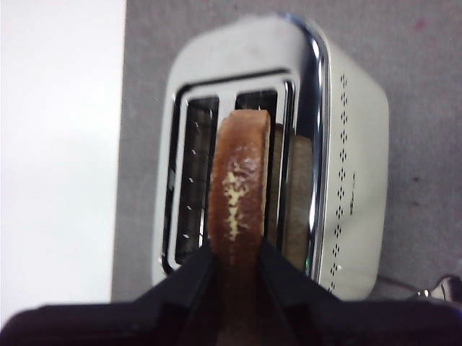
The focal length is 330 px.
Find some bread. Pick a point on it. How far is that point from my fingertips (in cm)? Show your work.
Where the fingertips would meet: pixel (236, 239), depth ≈ 13.3 cm
Bread: pixel (238, 178), depth ≈ 9.8 cm
Forward = object depth − fingertip depth = 9.8 − 13.3 = -3.5 cm
Right of the fingertips ≈ 0.1 cm
Down from the fingertips ≈ -2.5 cm
Distance = √(forward² + right² + down²) = √((-3.5)² + 0.1² + (-2.5)²) = 4.3 cm
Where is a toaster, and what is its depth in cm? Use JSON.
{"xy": [273, 63], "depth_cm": 22.8}
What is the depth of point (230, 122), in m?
0.11
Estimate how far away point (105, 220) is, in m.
0.64
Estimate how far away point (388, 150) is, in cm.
32.7
